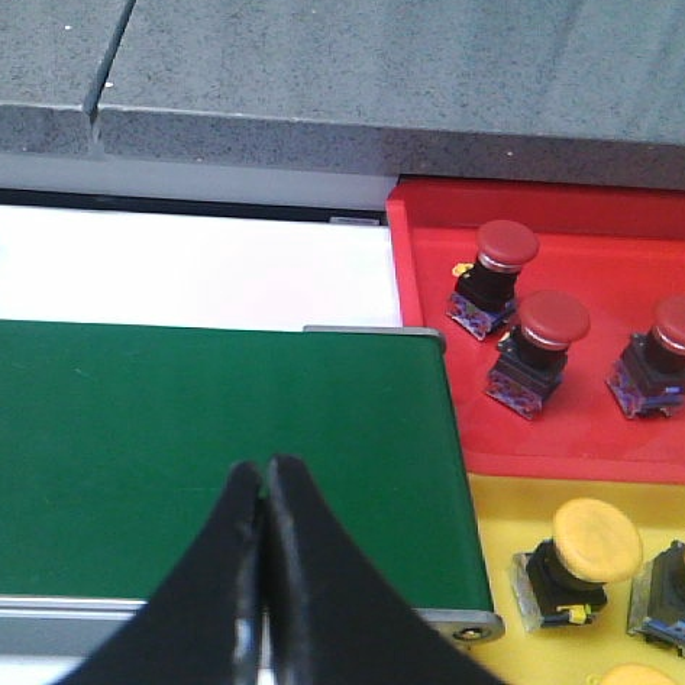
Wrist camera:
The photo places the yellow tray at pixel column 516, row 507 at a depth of 38.9 centimeters.
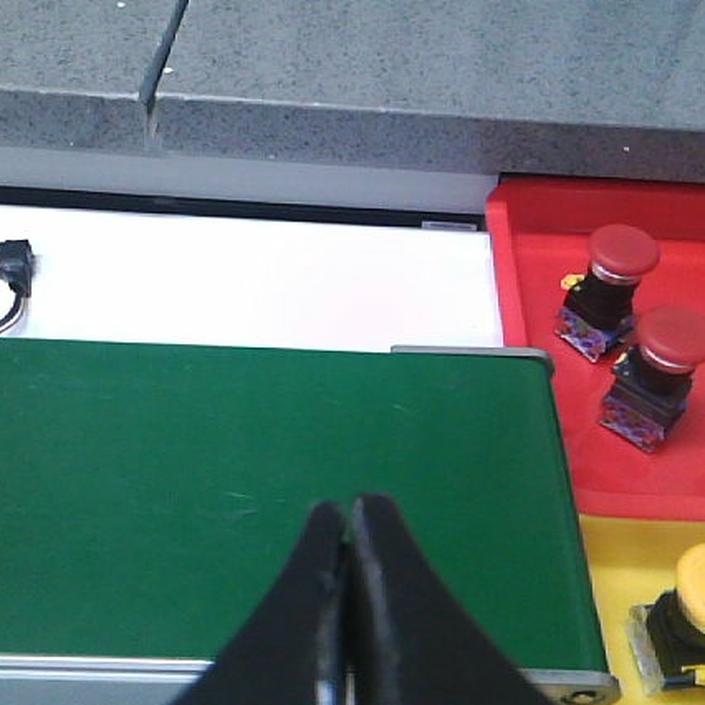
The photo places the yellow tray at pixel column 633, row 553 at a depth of 38.9 centimeters.
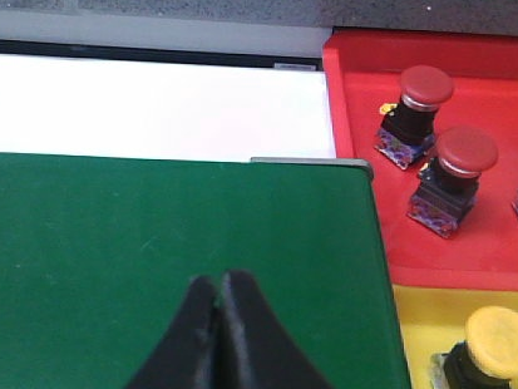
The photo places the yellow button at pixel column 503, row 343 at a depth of 30.6 centimeters.
